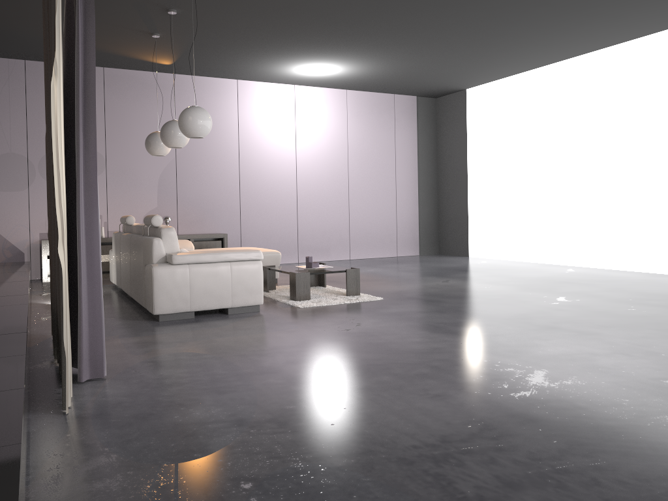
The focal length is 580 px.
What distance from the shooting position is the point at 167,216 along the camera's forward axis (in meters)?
8.50

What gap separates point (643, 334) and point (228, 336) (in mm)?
2773

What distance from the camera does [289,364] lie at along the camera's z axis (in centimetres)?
324

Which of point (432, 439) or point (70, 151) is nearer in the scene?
point (432, 439)

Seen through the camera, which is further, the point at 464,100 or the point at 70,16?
the point at 464,100

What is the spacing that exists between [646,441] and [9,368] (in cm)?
232

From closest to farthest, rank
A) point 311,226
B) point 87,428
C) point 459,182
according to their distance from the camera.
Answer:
point 87,428 < point 311,226 < point 459,182

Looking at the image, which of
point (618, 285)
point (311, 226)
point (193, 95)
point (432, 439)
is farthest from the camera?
point (311, 226)

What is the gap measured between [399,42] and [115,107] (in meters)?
4.18

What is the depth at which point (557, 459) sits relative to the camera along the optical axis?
1.95 meters

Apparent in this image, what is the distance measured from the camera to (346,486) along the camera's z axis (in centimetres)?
178

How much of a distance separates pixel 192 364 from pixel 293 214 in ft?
21.4

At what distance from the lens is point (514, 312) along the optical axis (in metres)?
4.71

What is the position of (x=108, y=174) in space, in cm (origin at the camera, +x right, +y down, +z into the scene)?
(-326, -69, 836)

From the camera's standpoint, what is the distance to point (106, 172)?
27.4ft

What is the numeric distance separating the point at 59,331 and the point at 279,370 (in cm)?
112

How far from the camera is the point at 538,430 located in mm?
2199

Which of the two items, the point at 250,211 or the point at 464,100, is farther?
the point at 464,100

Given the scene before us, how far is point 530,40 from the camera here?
7.42m

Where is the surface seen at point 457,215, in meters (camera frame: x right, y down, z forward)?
(2.28, -0.12, 10.63)

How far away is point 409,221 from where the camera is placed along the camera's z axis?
10813 millimetres

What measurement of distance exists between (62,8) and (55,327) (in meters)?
3.99

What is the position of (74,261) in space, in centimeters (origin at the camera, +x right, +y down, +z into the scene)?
(-147, 23, 326)
